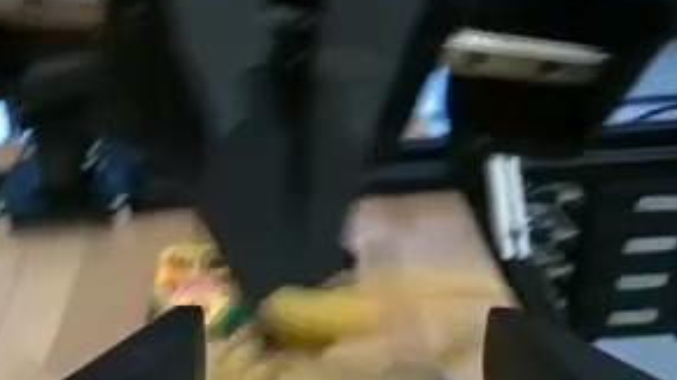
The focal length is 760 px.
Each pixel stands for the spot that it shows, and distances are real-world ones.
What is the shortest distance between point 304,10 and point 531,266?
456 mm

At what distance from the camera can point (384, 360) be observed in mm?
505

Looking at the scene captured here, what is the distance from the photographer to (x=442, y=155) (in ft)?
2.371

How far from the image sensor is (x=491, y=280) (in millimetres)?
583

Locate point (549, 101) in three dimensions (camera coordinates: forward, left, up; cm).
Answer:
(21.1, -5.7, 2.4)

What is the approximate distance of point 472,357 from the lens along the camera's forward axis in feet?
1.665

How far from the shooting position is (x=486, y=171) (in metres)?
0.646

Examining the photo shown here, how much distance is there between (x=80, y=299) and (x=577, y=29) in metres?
0.468

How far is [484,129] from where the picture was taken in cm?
21.3

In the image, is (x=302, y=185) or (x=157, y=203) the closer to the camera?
(x=302, y=185)

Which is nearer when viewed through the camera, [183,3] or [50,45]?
[183,3]

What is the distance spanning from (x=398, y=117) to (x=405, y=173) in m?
0.527

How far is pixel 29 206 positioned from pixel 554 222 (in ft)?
1.585

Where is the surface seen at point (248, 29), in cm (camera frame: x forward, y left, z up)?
(14.7, 1.8, 3.1)

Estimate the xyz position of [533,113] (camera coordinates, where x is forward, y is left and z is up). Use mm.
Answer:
(213, -53, 21)

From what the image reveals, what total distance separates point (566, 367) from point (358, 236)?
21.70 inches

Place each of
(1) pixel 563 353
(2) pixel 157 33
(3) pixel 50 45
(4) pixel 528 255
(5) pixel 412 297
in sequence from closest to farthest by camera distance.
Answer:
(1) pixel 563 353 < (2) pixel 157 33 < (3) pixel 50 45 < (5) pixel 412 297 < (4) pixel 528 255

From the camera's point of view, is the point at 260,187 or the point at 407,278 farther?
the point at 407,278

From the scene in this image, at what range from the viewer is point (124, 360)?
0.082 m

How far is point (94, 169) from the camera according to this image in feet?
2.198

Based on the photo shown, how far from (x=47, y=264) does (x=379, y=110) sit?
20.53 inches

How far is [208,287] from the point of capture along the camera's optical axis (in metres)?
0.556

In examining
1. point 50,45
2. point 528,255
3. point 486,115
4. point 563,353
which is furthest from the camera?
point 528,255
